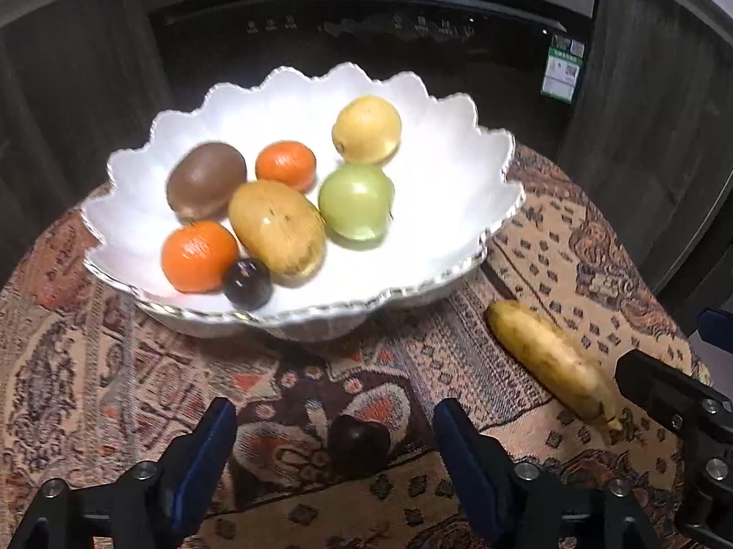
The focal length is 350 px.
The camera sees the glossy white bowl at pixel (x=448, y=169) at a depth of 22.7 centimetres.
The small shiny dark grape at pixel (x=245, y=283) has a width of 2.7 centimetres.
